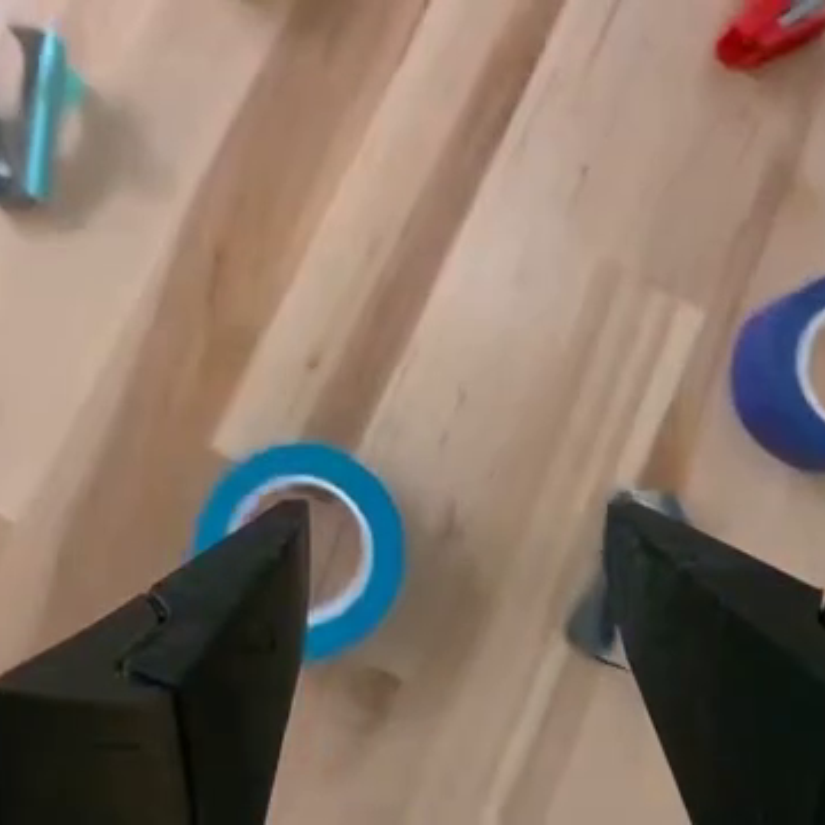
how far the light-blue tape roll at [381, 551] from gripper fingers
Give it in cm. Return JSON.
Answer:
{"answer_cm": 10.9}
